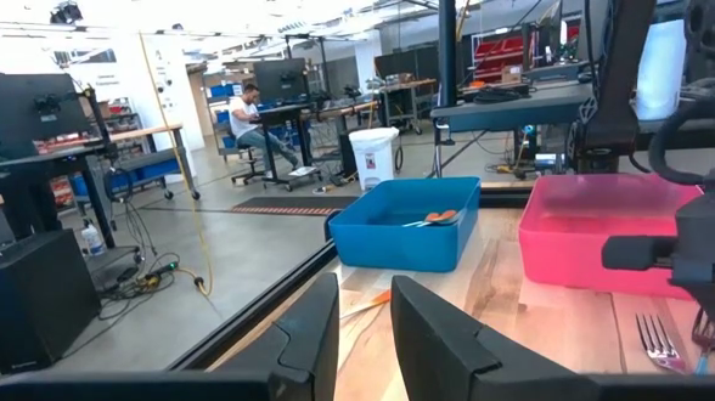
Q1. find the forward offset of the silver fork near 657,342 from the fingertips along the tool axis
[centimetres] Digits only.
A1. 19

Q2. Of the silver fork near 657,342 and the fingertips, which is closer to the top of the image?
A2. the fingertips

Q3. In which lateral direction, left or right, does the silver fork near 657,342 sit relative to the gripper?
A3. right

